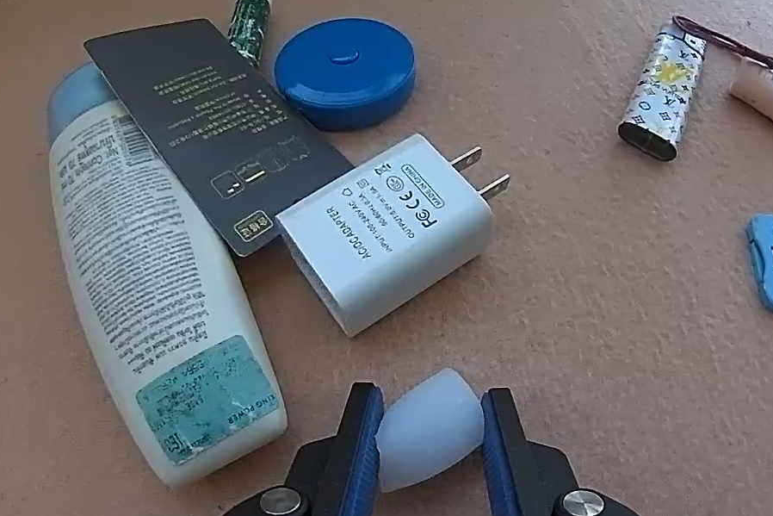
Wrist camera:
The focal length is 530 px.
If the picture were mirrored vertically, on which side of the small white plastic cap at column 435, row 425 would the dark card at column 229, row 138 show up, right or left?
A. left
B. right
A.
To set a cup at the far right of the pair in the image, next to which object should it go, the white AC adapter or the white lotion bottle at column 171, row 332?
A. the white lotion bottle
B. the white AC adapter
B.
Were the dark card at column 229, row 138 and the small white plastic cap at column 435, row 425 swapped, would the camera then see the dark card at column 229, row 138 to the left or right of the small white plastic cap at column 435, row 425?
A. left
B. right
B.
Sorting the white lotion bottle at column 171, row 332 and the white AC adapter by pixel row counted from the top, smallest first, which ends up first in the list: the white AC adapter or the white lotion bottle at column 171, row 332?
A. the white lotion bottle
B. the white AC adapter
B.
